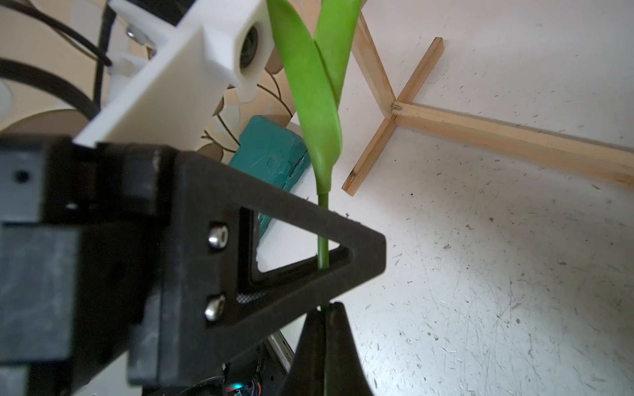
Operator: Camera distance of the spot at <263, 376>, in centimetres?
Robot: 31.3
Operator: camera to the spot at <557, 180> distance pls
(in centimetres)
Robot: 23.1
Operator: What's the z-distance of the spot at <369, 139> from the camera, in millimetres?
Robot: 374
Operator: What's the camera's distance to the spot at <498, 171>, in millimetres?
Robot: 262
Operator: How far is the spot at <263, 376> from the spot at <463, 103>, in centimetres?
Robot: 45.5
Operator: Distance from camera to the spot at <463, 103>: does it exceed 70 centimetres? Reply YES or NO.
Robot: NO
